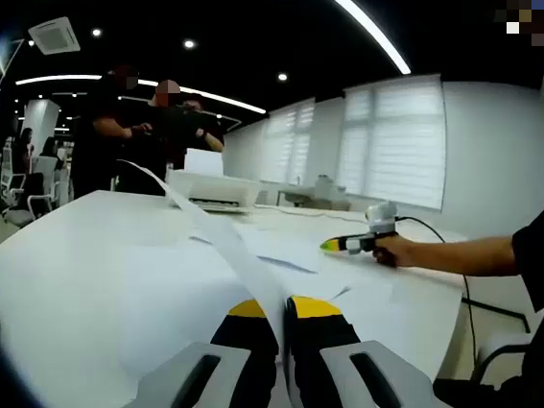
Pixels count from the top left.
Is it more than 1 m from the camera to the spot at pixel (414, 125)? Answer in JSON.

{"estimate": true}

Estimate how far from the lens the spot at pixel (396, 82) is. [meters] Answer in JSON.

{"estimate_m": 2.11}

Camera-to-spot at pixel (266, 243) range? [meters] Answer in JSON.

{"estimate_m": 0.49}

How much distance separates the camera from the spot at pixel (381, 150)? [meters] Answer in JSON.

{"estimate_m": 2.39}

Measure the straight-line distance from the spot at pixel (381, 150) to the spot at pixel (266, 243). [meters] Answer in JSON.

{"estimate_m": 2.54}

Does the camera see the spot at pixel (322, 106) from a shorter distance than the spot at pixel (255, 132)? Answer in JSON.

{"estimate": true}

